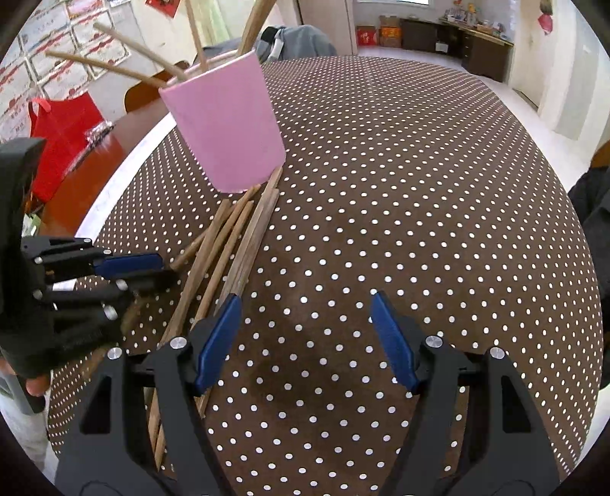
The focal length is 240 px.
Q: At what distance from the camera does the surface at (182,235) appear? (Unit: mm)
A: 177 mm.
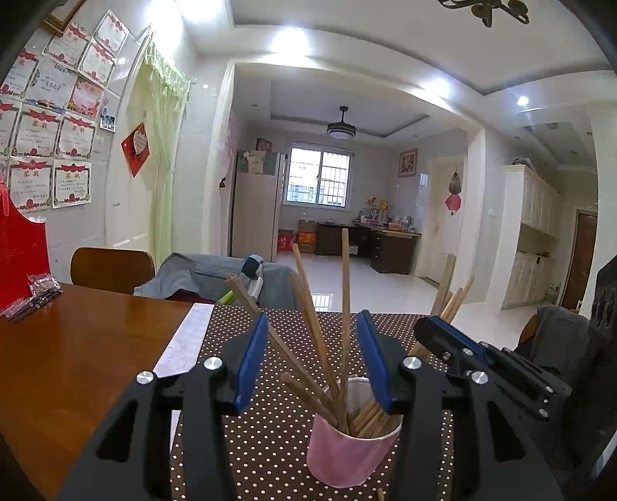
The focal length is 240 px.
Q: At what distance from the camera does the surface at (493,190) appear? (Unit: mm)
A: 2257 mm.
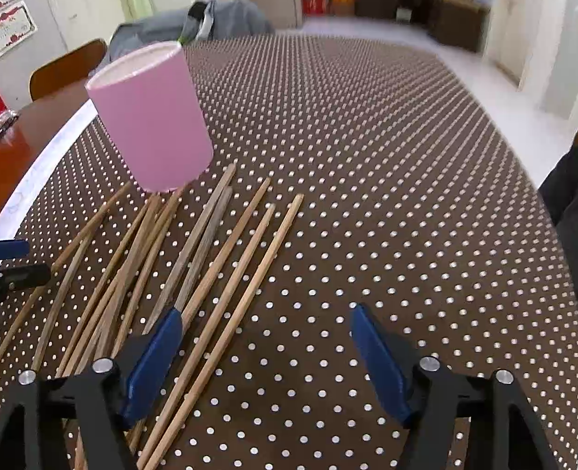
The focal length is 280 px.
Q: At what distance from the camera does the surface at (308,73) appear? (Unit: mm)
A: 351 mm.
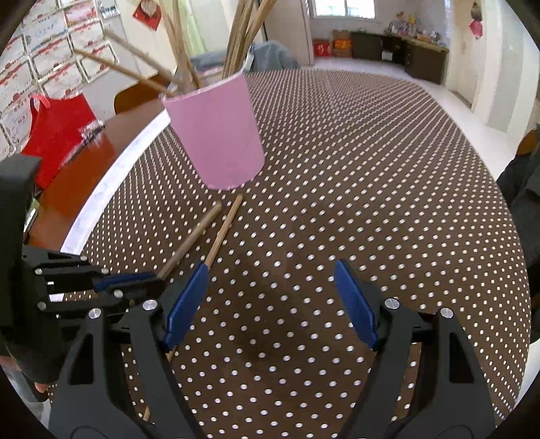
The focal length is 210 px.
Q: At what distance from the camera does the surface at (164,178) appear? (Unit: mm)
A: 251 mm.
